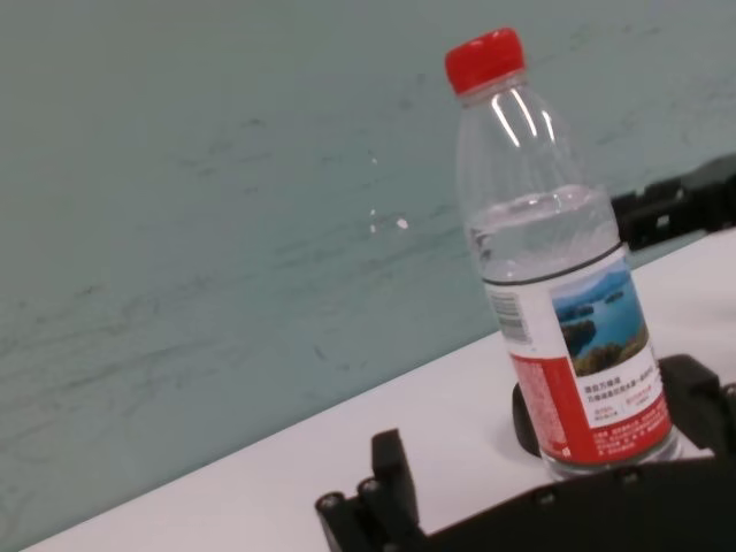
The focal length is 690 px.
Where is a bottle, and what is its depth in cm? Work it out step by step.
Location: (547, 250)
Edges: (482, 278), (618, 233)
Span in pixels = √((618 − 482)² + (278 − 233)²) = 143 px
True span ≈ 6.0 cm
Depth = focal length × true span ÷ span in pixels = 690 × 6.0 ÷ 143 = 29.0 cm
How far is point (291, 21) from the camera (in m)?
0.540
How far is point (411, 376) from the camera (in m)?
0.591
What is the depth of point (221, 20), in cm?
52.4
